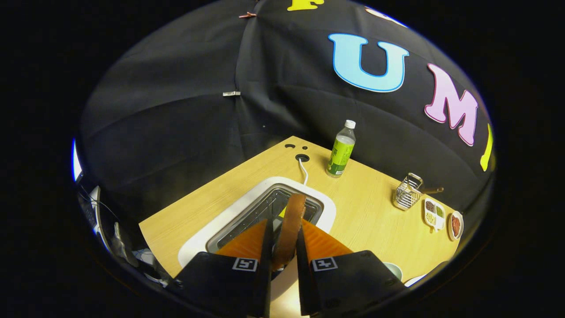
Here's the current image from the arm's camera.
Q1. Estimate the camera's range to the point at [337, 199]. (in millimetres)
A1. around 396 millimetres

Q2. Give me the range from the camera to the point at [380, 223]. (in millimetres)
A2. around 316 millimetres

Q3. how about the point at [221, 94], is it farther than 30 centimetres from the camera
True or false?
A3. true

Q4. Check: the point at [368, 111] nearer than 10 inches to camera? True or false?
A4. false

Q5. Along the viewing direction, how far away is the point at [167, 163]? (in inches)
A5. around 19.4 inches

